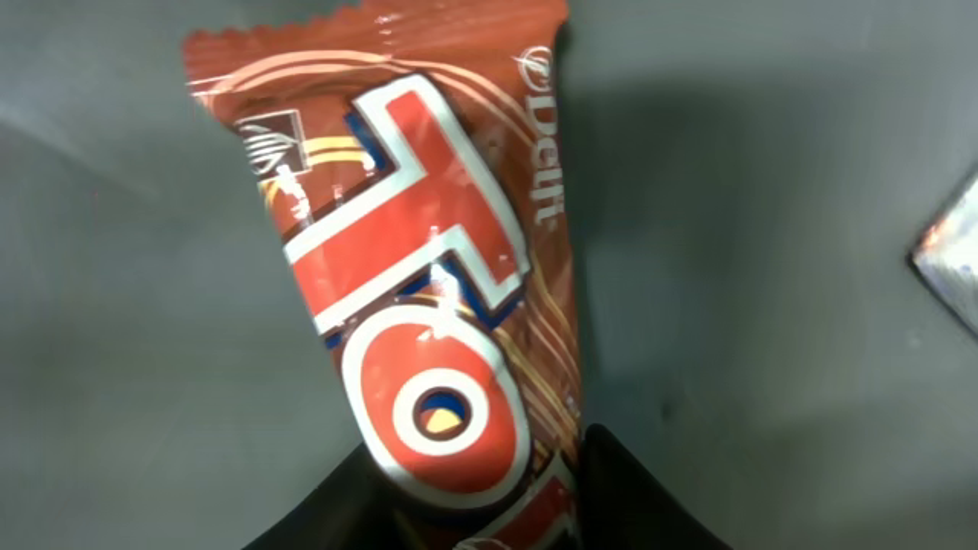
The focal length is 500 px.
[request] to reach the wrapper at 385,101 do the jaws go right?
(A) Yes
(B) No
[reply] B
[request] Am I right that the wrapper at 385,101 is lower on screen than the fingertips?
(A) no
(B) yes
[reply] A
